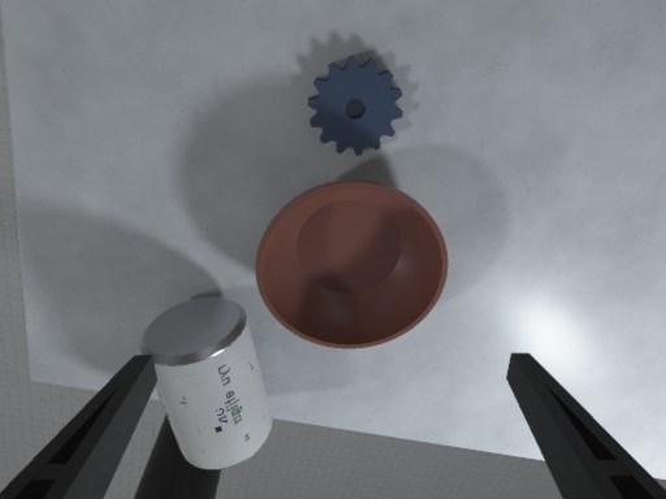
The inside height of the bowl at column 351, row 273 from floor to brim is 1.4 in.
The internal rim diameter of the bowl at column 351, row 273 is 4.7 in.
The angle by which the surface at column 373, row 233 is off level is 0°.
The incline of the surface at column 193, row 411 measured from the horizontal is 4°.
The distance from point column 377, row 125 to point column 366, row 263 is 4.0 in.
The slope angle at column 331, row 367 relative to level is 0°.
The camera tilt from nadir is 28°.
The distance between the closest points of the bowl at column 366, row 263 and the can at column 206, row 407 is 0.8 in.
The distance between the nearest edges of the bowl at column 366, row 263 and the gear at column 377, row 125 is 0.7 in.
